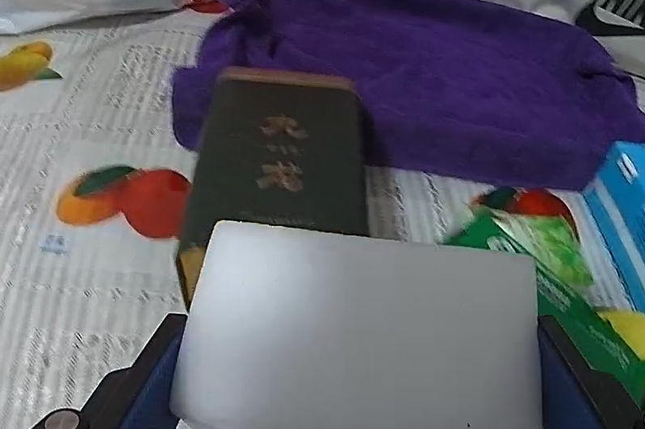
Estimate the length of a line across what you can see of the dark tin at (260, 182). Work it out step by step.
Physical size ≈ 7.7 cm
Edges: (191, 186), (365, 178)
Size in pixels = sqrt((365 - 191)^2 + (186 - 178)^2) = 174 px
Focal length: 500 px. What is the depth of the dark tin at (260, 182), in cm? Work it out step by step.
Depth = focal length * physical size / size in pixels = 500 * 7.7 / 174 = 22.1 cm
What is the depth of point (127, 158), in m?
0.28
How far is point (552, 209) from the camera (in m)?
0.32
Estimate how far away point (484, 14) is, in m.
0.45
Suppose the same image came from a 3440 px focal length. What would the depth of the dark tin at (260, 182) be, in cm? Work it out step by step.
Depth = focal length * physical size / size in pixels = 3440 * 7.7 / 174 = 152.2 cm
